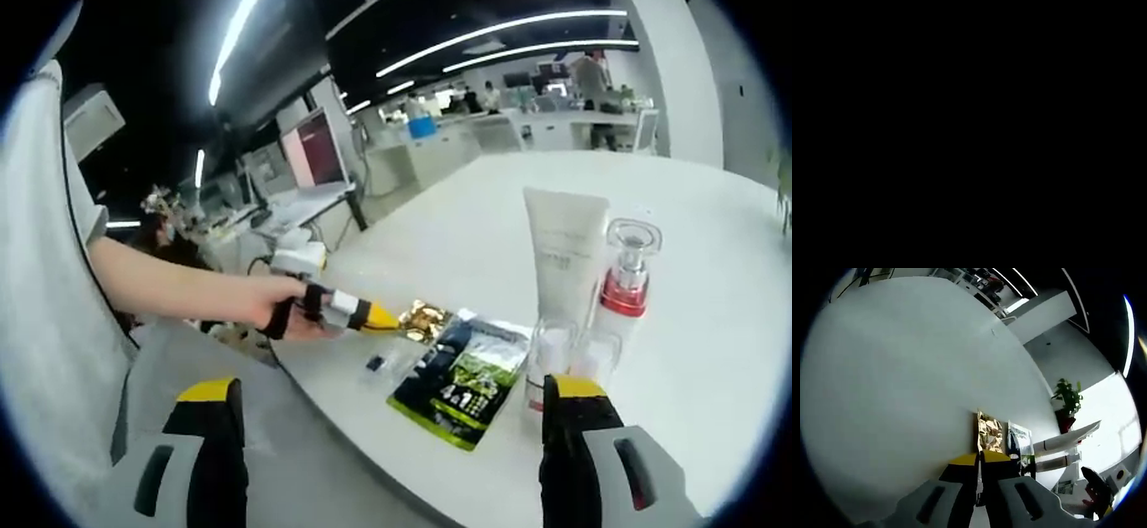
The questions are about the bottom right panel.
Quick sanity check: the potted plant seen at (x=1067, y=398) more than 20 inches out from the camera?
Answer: Yes.
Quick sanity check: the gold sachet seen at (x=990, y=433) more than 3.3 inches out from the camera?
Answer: Yes.
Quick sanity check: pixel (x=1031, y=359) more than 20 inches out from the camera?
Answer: Yes.
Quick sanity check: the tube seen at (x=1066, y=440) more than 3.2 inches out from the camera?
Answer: Yes.
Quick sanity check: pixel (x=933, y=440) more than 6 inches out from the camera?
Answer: No.
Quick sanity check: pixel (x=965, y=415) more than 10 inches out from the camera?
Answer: No.
